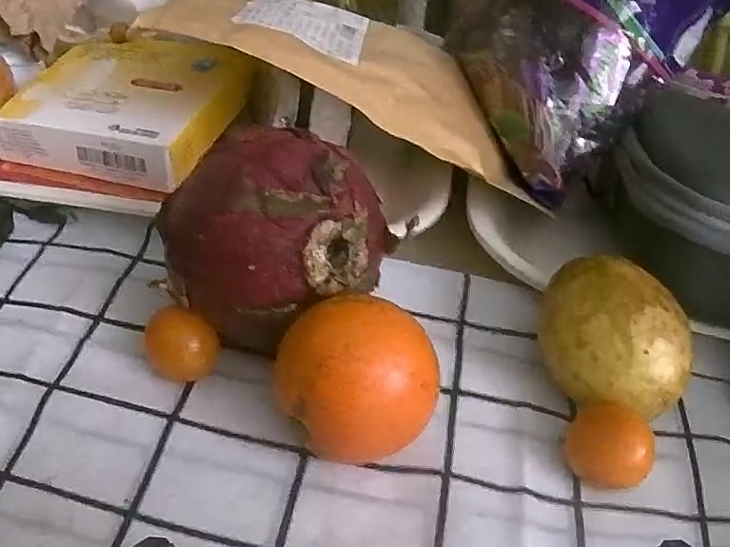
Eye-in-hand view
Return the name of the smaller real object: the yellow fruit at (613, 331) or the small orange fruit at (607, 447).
small orange fruit

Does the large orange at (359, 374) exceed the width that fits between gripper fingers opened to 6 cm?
Nope.

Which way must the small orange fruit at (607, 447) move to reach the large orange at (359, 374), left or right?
left

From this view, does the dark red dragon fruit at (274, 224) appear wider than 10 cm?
Nope.

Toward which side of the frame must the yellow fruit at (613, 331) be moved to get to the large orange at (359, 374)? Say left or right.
left

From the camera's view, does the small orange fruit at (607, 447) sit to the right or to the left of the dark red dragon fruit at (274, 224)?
right

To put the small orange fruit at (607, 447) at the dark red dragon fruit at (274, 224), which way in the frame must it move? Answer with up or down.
up

